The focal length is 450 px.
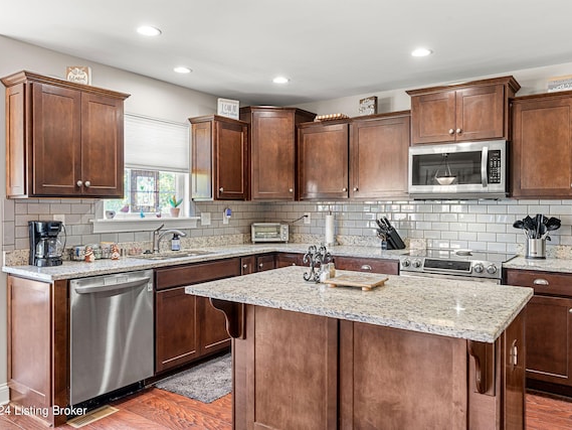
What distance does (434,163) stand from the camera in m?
3.87

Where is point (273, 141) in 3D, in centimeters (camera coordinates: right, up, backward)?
(-13, 77, -470)

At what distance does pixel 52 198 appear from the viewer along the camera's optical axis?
10.4ft

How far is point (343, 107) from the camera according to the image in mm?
4886

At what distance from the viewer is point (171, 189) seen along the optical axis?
440 centimetres

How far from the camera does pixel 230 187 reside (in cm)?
449

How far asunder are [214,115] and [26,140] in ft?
5.82

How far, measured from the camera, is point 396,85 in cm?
434

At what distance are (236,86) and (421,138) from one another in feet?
6.01

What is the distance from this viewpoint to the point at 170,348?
3.51 metres

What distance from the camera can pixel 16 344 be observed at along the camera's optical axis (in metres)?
3.08

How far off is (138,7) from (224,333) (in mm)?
2675

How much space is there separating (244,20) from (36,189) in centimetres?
175

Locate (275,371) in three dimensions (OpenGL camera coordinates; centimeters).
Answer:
(-5, -78, -222)

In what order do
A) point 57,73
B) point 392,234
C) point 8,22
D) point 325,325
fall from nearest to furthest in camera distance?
1. point 325,325
2. point 8,22
3. point 57,73
4. point 392,234

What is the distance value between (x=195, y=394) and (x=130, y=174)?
1.95 metres

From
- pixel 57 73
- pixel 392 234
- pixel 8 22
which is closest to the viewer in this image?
pixel 8 22

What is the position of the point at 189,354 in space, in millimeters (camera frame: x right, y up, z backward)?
(-788, -1143, -3666)

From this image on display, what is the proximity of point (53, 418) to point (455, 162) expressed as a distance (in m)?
3.48

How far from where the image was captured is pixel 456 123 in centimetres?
375

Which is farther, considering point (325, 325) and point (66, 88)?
point (66, 88)

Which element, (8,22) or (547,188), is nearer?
(8,22)

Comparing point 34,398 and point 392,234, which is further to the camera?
point 392,234
